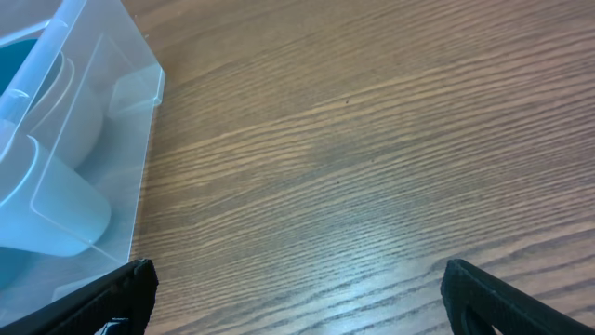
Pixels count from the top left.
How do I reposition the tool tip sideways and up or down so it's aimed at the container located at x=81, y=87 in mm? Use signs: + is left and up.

(169, 30)

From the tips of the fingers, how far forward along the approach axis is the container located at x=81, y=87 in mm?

166

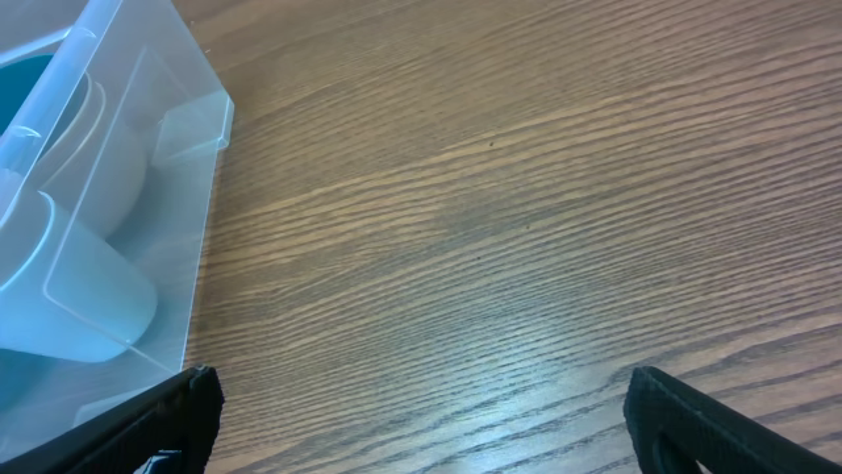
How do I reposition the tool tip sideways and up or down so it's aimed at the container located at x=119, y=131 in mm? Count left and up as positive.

(168, 26)

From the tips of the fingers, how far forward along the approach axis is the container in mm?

167

